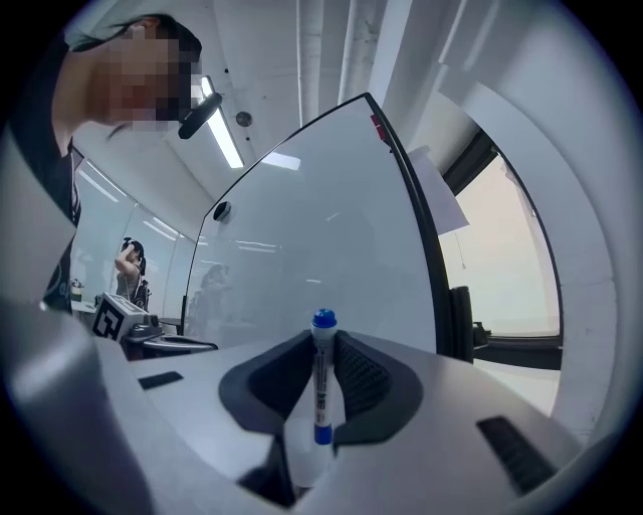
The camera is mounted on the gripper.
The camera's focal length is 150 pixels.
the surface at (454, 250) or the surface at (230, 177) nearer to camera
The surface at (454, 250).
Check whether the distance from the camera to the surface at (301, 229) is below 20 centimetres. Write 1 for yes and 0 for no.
0
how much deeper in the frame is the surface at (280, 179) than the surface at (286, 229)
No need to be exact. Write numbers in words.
Nine centimetres.
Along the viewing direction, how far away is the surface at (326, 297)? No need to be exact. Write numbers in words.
Twenty-three centimetres.
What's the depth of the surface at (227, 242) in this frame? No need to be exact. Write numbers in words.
Fifty-one centimetres.
